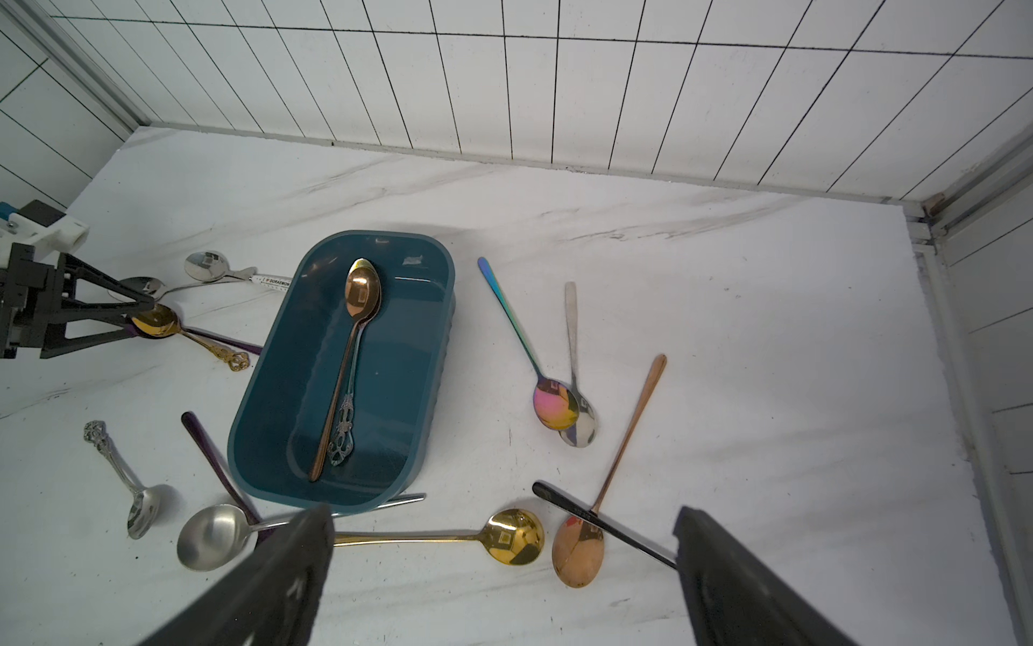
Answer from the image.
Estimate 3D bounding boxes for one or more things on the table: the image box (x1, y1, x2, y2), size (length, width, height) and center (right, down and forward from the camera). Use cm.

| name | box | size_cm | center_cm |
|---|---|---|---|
| blue plastic bin | [228, 231, 455, 514] | [24.7, 17.2, 6.5] | [-14.9, 3.4, 35.4] |

